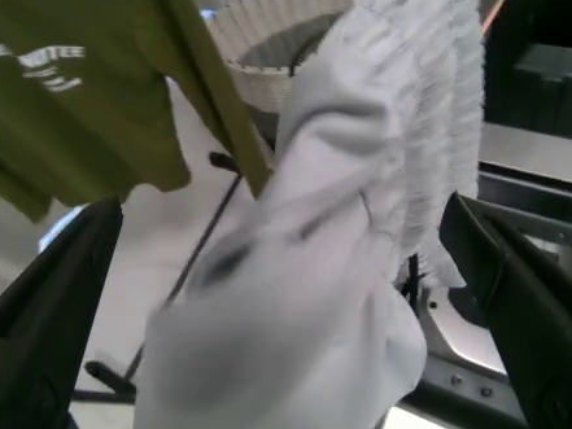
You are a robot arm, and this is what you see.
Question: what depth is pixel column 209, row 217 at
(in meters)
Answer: 1.273 meters

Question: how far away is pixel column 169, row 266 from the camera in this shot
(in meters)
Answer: 1.226 meters

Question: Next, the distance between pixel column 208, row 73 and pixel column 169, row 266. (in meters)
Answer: 0.750 meters

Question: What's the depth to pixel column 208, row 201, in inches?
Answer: 51.1 inches

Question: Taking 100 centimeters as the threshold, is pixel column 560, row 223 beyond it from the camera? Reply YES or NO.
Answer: NO

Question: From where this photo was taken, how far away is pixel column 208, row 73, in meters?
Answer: 0.612 meters

